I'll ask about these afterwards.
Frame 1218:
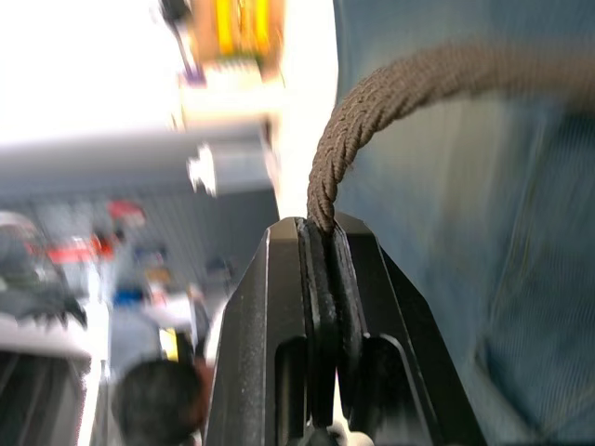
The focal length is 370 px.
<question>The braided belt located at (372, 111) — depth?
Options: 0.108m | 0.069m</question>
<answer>0.069m</answer>
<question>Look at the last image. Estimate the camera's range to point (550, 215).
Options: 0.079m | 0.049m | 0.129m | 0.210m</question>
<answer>0.129m</answer>
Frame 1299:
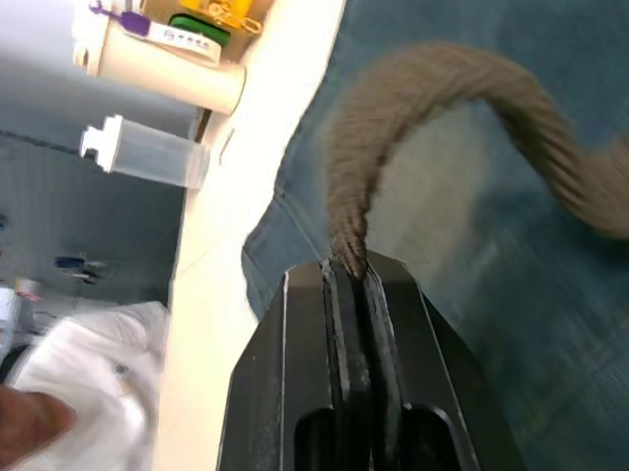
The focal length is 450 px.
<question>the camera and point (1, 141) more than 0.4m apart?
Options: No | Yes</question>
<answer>Yes</answer>
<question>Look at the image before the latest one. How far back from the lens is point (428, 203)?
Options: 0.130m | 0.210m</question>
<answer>0.210m</answer>
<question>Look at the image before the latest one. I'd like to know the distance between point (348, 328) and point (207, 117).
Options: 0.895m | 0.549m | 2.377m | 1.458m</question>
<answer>0.549m</answer>
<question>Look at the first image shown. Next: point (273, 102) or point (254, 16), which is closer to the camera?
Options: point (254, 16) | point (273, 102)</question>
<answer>point (254, 16)</answer>
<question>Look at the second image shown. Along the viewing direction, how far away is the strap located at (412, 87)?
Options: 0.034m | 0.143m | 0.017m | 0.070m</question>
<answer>0.070m</answer>
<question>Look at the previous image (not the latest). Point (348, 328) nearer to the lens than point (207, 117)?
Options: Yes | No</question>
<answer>Yes</answer>
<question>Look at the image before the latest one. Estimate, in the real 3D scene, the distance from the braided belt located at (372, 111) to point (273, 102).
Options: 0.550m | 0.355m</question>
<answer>0.550m</answer>
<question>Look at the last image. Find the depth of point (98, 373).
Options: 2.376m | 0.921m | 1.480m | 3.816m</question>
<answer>0.921m</answer>
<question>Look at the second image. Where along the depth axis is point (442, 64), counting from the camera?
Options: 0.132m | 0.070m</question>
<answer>0.070m</answer>
